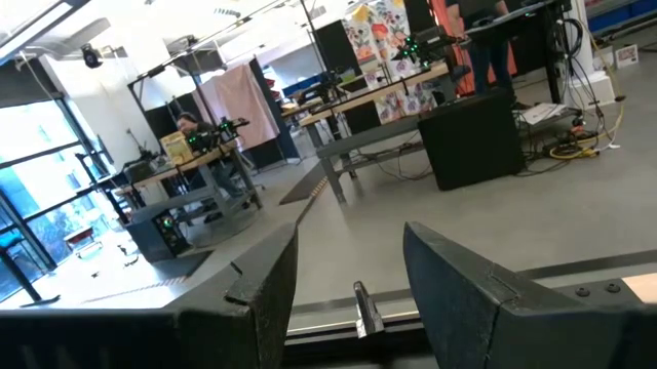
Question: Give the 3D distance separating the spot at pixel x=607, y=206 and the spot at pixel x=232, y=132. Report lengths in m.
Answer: 3.415 metres

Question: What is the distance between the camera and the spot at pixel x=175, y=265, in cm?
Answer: 329.2 centimetres

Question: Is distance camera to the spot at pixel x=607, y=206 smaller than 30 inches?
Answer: No

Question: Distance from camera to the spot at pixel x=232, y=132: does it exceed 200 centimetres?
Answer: Yes

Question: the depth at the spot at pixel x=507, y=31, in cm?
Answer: 265.3 centimetres

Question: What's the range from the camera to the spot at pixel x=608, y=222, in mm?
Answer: 1590 millimetres

